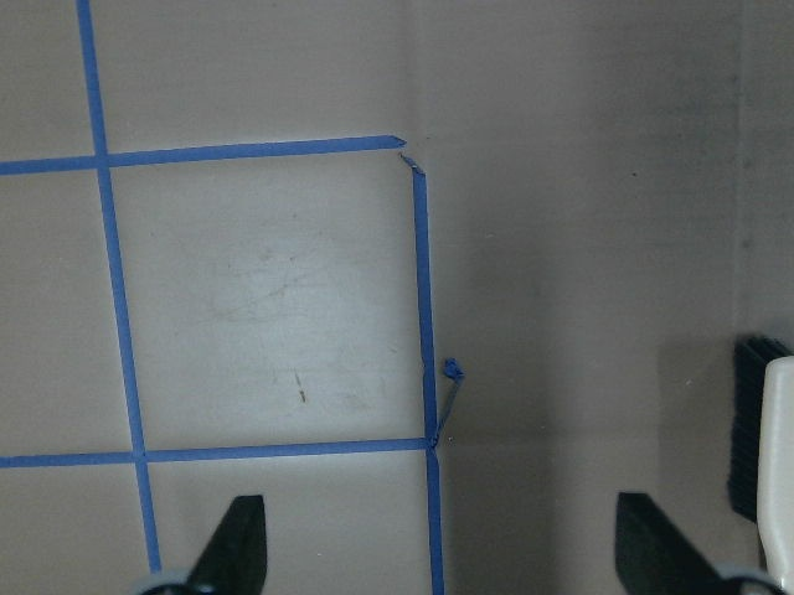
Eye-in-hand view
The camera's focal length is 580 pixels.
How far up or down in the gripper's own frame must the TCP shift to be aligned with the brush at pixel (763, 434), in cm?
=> Down: 6.4 centimetres
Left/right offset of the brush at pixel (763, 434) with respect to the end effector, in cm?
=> Right: 24.1 centimetres
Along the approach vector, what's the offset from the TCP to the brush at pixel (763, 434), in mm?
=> 239 millimetres
